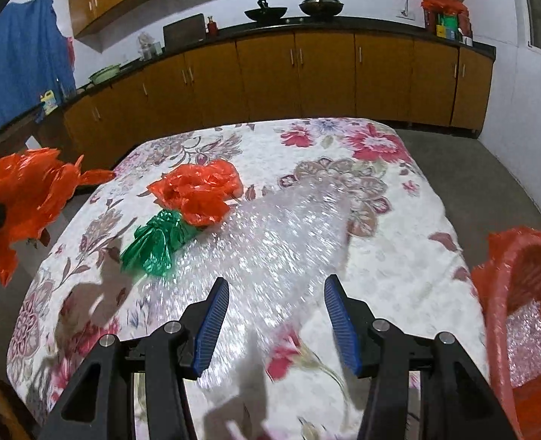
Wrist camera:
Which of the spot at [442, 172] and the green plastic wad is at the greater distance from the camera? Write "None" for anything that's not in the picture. The spot at [442, 172].
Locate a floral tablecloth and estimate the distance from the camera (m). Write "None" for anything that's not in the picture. [402, 242], 0.180 m
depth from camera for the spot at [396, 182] 0.241 m.
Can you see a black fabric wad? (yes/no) No.
